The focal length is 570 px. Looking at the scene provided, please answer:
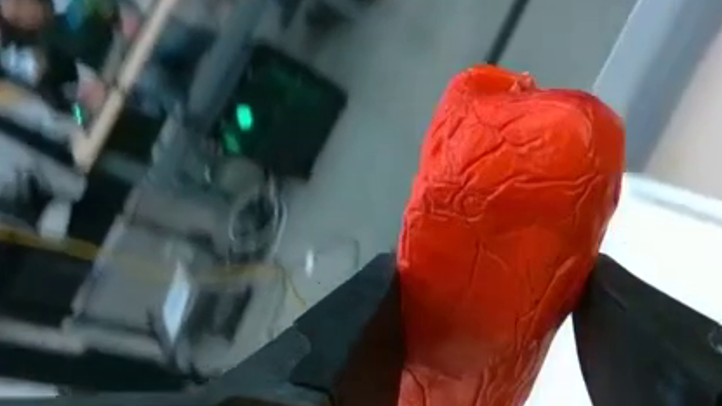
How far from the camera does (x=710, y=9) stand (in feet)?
1.01

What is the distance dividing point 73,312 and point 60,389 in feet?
1.86

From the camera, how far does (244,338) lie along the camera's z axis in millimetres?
2519

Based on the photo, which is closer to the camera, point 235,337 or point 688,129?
point 688,129

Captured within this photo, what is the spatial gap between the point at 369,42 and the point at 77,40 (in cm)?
127.0

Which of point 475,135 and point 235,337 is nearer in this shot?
point 475,135

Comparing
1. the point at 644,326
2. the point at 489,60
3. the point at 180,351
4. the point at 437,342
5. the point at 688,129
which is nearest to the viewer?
the point at 644,326

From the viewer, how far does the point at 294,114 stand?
2.58 m

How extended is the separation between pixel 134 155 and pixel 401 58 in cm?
130.9

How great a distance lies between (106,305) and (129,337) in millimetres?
200

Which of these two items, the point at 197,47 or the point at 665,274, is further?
the point at 197,47

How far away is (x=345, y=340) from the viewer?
7.2 centimetres

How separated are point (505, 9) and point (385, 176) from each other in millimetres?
749

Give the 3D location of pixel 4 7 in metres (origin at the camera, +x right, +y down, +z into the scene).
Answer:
(-1.628, -0.902, 2.793)

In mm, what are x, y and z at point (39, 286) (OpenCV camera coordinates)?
(-1457, 380, 2797)

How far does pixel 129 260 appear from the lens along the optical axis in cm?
308.7

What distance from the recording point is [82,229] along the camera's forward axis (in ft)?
9.47

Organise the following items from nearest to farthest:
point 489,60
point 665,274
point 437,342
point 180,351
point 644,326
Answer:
point 644,326 → point 437,342 → point 665,274 → point 489,60 → point 180,351

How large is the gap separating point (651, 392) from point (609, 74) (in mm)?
271

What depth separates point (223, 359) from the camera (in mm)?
2615

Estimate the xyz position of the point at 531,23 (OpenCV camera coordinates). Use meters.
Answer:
(0.562, -0.591, 1.783)

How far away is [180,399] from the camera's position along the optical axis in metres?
0.04

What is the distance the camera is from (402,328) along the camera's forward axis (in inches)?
3.79
